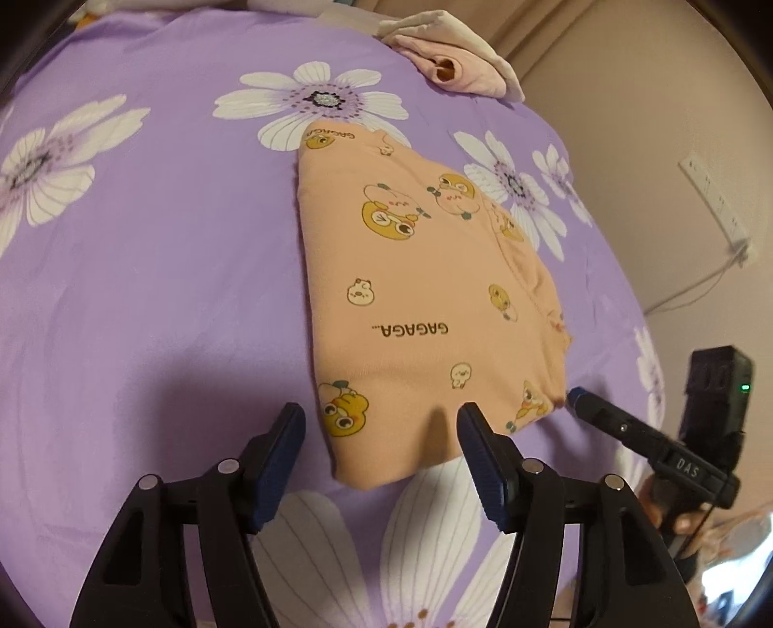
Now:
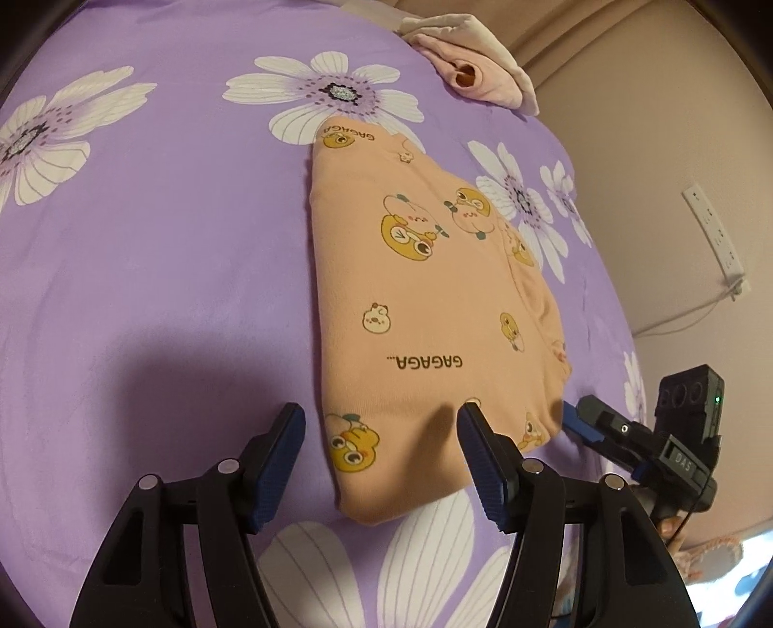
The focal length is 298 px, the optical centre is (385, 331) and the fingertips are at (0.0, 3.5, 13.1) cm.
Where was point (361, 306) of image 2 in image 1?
[345, 282]
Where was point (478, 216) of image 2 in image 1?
[462, 198]
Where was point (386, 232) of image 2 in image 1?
[367, 216]
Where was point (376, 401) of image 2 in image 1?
[364, 368]
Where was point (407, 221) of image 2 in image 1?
[388, 206]
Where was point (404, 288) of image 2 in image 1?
[387, 265]
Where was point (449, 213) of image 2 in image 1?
[432, 197]
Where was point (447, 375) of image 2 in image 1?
[433, 342]
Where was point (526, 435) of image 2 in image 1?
[525, 403]
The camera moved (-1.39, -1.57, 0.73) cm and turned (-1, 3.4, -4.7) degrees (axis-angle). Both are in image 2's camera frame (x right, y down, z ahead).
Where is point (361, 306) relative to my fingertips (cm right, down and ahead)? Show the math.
Match in image 1: (345, 282)
Lens distortion: small
Corrected for the turn = (345, 282) rotated by (1, -3.4, 4.7) degrees = (331, 272)
Disparity in y = 272 - 306 = -34 px
Pixels from centre = 272 - 331 = -59 px
Depth = (focal length × move down - pixels from centre × move ahead) / disparity = (298 × (-1.57) - (-59) × 0.73) / (-34) = (-467.86 - (-43.07)) / (-34) = -424.79 / (-34) = 12.5 cm
Right of the camera = (x - centre x) × depth / focal length = (361 - 385) × 12.5 / 298 = -1.0 cm
Down from the camera = (y - centre y) × depth / focal length = (306 - 331) × 12.5 / 298 = -1.0 cm
From the fingertips = (right, down, depth) - fingertips = (-1.0, -1.0, 12.5) - (0.0, 3.5, 13.1) = (-1.0, -4.5, -0.6) cm
Between the fingers? no
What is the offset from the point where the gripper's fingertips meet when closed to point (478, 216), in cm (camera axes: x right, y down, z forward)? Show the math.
Match in image 1: (462, 198)
Lens distortion: small
Corrected for the turn = (462, 198) rotated by (1, -3.4, 4.7) degrees = (455, 200)
Disparity in x = 455 - 478 = -23 px
Pixels from centre = 455 - 385 = 70 px
Depth = (focal length × move right - pixels from centre × move ahead) / disparity = (298 × (-1.39) - 70 × 0.73) / (-23) = (-414.22 - 51.1) / (-23) = -465.32 / (-23) = 20.2 cm
Right of the camera ≈ 6.9 cm
Down from the camera ≈ -8.6 cm
From the fingertips = (right, down, depth) - fingertips = (6.9, -8.6, 20.2) - (0.0, 3.5, 13.1) = (6.9, -12.1, 7.1) cm
Between the fingers? no
